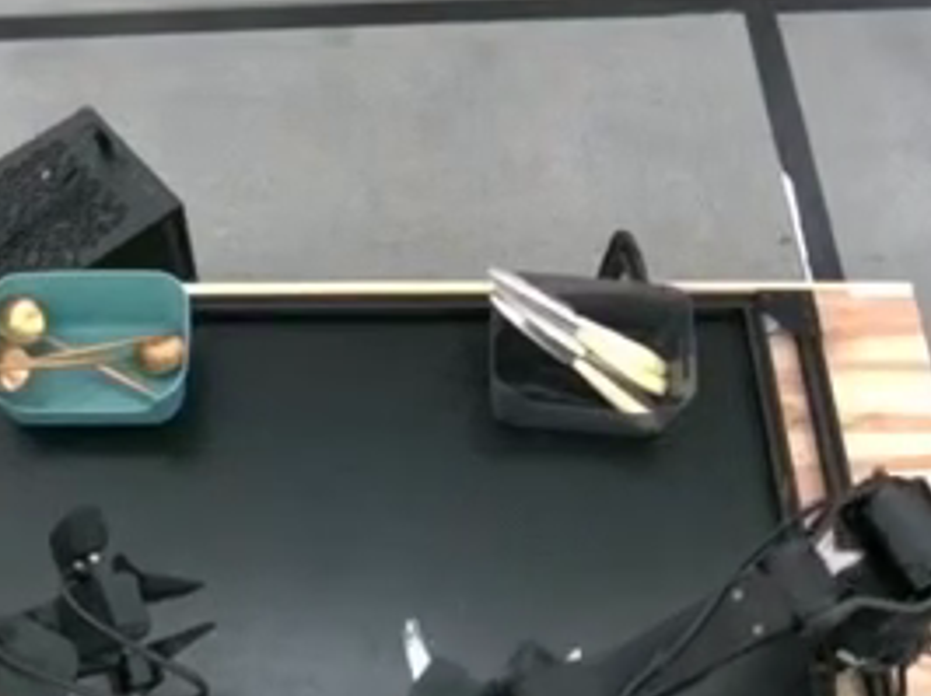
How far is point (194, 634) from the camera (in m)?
0.86
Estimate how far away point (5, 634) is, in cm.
69.4
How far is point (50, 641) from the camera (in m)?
0.71
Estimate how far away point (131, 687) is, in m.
0.81
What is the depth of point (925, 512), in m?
0.67
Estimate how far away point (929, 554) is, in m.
0.66
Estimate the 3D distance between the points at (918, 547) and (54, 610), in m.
0.56
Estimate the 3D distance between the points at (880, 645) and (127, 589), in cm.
58.9
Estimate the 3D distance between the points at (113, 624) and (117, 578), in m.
0.03
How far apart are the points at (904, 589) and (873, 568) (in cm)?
2.4
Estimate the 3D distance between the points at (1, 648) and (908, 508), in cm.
56.0
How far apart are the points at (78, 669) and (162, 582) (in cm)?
9.8
